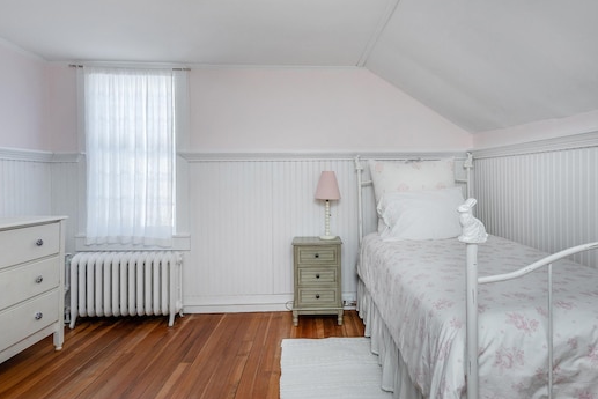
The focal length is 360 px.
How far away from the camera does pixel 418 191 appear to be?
2847 millimetres

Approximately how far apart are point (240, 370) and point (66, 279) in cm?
187

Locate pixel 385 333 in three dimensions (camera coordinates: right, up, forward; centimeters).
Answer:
(49, -76, 207)

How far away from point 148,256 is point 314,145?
1701 millimetres

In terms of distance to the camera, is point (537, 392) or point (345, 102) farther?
point (345, 102)

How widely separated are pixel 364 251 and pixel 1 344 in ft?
7.79

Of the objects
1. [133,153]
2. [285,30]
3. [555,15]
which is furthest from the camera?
[133,153]

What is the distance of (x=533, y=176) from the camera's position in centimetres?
259

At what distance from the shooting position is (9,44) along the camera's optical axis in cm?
268

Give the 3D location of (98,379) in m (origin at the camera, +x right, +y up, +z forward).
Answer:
(-1.17, -1.05, 2.06)

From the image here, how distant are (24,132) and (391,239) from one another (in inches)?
118

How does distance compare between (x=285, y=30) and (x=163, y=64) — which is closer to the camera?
(x=285, y=30)

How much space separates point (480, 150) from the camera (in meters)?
3.21

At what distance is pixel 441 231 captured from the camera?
8.66ft

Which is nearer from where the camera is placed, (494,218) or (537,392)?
(537,392)

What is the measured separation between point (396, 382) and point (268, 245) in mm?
1676

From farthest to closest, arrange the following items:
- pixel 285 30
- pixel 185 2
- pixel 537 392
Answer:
pixel 285 30 → pixel 185 2 → pixel 537 392

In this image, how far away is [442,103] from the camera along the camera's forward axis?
3.08 meters

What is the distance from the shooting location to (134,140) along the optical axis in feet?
10.1

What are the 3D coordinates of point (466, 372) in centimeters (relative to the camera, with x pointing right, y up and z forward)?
(51, -53, 113)

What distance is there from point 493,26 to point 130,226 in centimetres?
292

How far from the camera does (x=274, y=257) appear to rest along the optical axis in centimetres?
326

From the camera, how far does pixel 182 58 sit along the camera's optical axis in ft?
9.95
